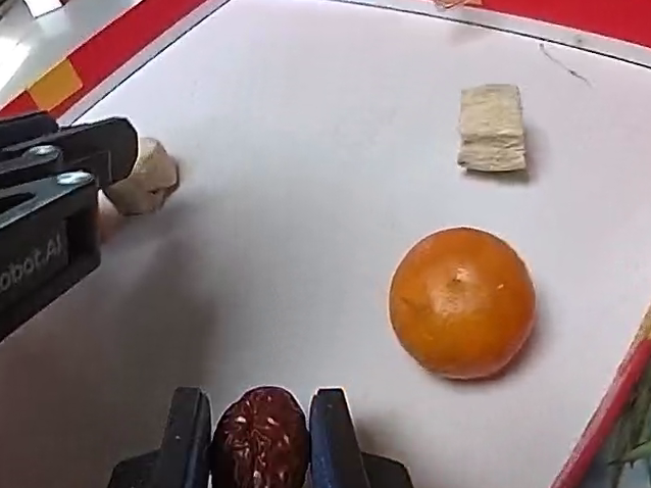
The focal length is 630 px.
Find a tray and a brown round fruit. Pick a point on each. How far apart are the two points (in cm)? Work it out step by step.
Tray: at (302, 76), depth ≈ 24.8 cm
Brown round fruit: at (460, 292), depth ≈ 12.3 cm
Offset in the image plane ≈ 8.1 cm
Depth offset = 24.8 - 12.3 = 12.5 cm
Total distance = sqrt(offset in the image plane^2 + depth offset^2) = sqrt(8.1^2 + 12.5^2) = 14.9 cm
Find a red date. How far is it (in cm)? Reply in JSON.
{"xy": [262, 439], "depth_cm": 11.1}
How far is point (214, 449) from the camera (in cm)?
11.4
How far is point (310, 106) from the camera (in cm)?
23.0
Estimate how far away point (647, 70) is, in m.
0.19
